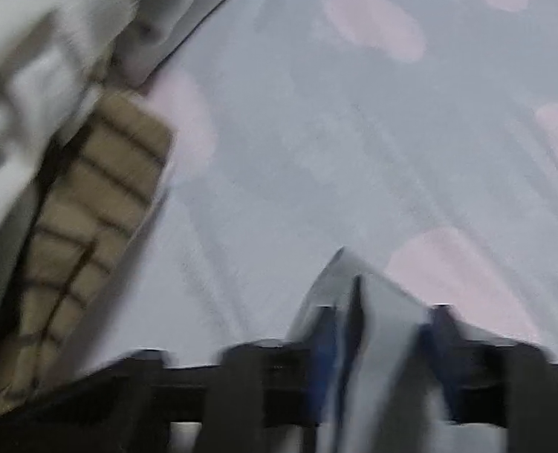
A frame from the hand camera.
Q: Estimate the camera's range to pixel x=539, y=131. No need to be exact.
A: Somewhere near 12 inches.
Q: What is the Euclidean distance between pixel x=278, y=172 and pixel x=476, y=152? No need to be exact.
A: Roughly 4 inches.
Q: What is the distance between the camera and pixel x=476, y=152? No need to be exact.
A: About 10 inches from the camera.
